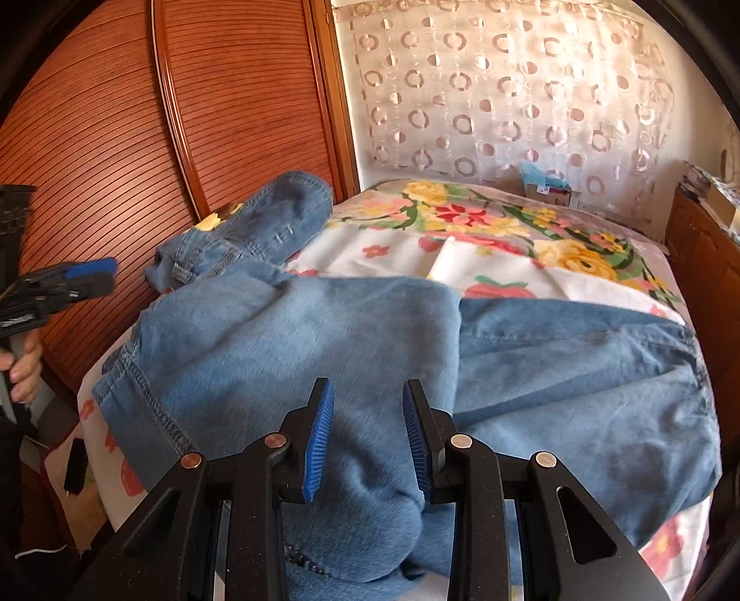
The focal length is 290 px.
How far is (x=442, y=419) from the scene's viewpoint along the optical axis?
0.290 feet

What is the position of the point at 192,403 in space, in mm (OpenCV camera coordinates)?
(-87, 42, 120)

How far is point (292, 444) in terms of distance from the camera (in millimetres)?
74

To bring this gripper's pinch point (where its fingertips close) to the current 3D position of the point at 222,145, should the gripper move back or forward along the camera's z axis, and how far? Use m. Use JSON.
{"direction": "forward", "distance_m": 0.510}

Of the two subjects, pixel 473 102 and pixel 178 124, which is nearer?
pixel 178 124

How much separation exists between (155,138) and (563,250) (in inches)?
47.86

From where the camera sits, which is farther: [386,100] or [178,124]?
[386,100]

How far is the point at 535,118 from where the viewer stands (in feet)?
3.73

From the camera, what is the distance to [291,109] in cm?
78.9

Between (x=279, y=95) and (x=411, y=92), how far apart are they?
1138 mm

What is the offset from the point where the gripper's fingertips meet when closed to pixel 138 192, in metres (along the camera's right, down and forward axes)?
(-0.565, -0.356, 0.354)

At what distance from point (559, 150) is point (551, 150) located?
0.163 feet

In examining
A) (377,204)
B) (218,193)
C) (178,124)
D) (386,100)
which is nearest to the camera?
(178,124)

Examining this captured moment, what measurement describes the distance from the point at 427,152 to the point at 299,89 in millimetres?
1121

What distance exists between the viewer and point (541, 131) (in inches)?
46.17

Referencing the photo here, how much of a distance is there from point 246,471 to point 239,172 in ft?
2.98

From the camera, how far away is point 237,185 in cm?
74.1

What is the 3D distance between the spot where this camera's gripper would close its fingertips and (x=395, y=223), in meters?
0.86

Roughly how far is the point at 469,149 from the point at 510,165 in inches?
11.18

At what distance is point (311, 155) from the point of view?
0.96m

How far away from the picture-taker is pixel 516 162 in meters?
1.39

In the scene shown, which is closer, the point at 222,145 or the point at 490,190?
the point at 222,145

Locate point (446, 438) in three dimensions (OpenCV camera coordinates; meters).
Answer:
(0.025, 0.036, 0.078)

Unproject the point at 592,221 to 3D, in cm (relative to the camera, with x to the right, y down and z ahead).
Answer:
(96.6, -42.1, 86.7)

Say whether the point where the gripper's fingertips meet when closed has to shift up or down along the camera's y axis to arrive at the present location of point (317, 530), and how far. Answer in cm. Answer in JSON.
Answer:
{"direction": "down", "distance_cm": 4.1}

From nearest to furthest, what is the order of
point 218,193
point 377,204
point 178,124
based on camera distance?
point 178,124
point 218,193
point 377,204

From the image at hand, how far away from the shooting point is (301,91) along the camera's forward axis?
0.79m
